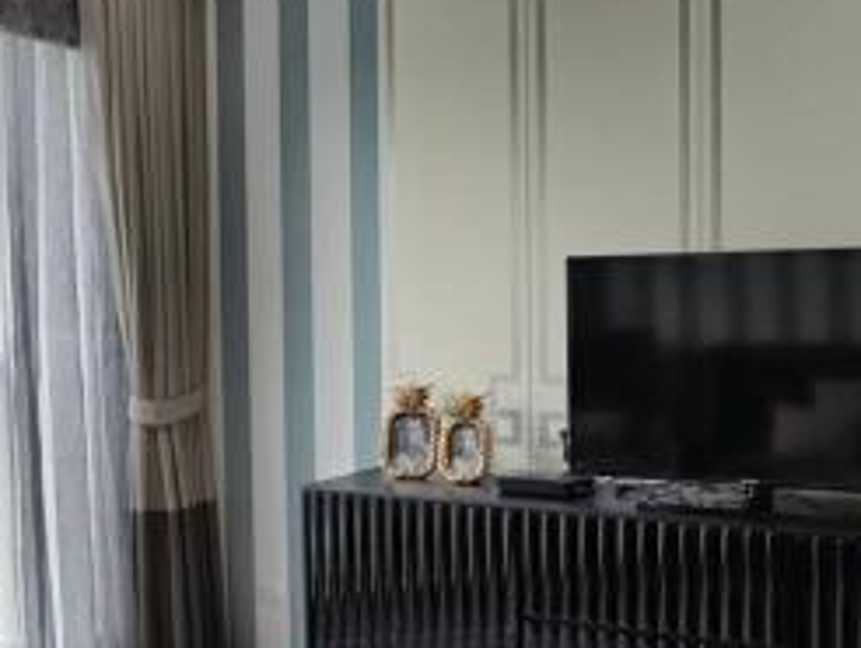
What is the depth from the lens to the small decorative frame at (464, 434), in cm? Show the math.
Opposite edges: (466, 394), (466, 486)
Actual span across the view ≈ 25.9 cm
Span in pixels = 486 - 394 = 92 px
Focal length ≈ 1090 px
Distance from the camera = focal length · actual span / span in pixels = 1090 · 25.9 / 92 = 306.9 cm
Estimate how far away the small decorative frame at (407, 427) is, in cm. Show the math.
Opposite edges: (414, 383), (408, 482)
Actual span across the view ≈ 28.3 cm
Span in pixels = √((414 - 408)² + (482 - 383)²) = 99 px
Distance from the camera = focal length · actual span / span in pixels = 1090 · 28.3 / 99 = 311.6 cm
